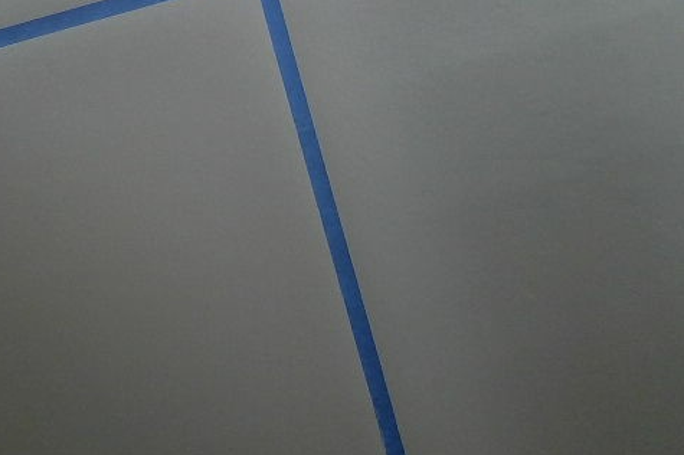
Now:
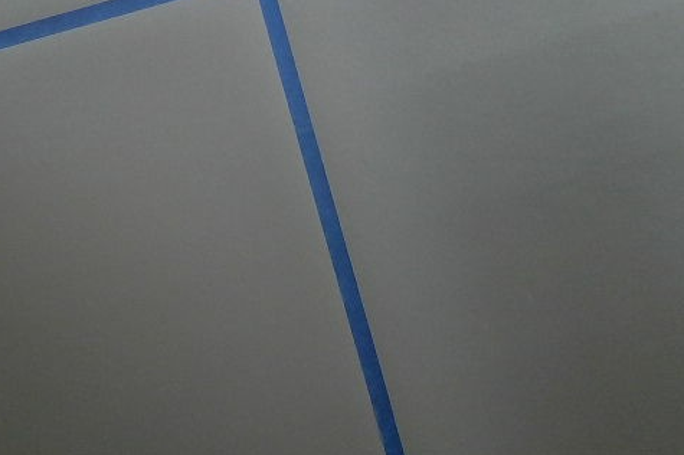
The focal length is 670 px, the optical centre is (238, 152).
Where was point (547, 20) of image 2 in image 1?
[549, 19]
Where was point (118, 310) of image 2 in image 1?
[118, 309]
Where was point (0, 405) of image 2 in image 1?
[0, 404]
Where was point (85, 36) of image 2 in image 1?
[85, 34]
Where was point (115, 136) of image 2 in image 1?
[115, 134]
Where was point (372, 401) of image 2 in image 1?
[372, 400]
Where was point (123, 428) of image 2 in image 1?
[122, 427]
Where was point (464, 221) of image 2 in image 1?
[465, 220]
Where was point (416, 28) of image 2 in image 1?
[417, 26]
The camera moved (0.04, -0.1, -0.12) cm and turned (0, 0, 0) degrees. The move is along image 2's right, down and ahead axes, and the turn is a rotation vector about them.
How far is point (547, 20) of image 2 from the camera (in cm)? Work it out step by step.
Same point in image 1: (549, 19)
Lens distortion: small
Without the rotation = (549, 19) rotated by (0, 0, 0) degrees = (549, 19)
Disparity in x = 549 - 547 = 2 px, too small to triangulate
Estimated depth ~ 36.5 cm
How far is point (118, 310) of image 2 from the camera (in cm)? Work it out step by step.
Same point in image 1: (118, 309)
Lens distortion: small
Without the rotation = (118, 309) rotated by (0, 0, 0) degrees = (118, 309)
Disparity in y = 309 - 310 = -1 px, too small to triangulate
Estimated depth ~ 36.9 cm
